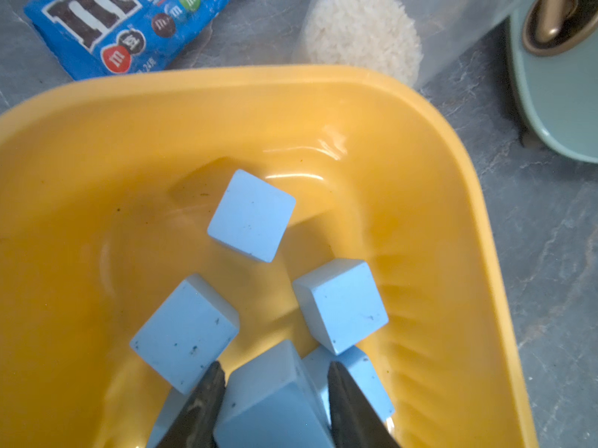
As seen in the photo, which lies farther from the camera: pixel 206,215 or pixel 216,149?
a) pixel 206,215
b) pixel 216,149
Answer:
a)
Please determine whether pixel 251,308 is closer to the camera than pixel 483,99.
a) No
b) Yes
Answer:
b)
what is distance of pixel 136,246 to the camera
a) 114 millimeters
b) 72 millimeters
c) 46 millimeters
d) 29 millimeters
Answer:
a)
